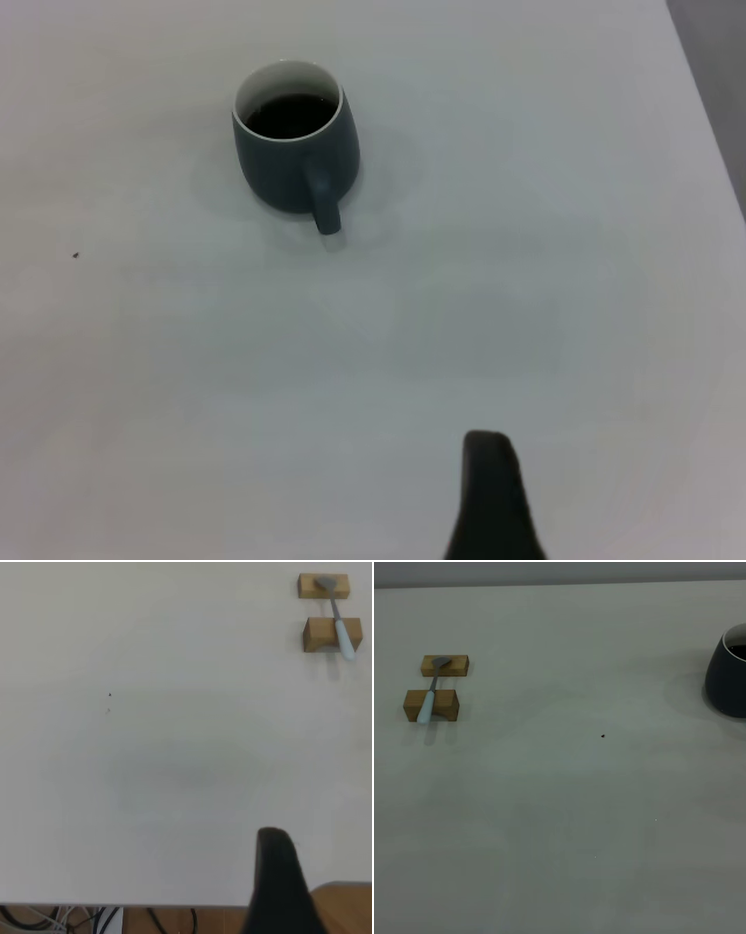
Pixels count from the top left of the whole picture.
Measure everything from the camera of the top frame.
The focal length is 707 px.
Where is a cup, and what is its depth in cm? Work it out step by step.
Position in the image: (292, 147)
Opposite edges: (280, 61), (311, 214)
Span in pixels = √((311 - 280)² + (214 - 61)²) = 156 px
Physical span ≈ 12.2 cm
Depth = focal length · physical span / span in pixels = 707 · 12.2 / 156 = 55.3 cm
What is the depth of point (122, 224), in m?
0.572
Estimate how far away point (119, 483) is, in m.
0.471
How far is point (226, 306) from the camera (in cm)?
53.6
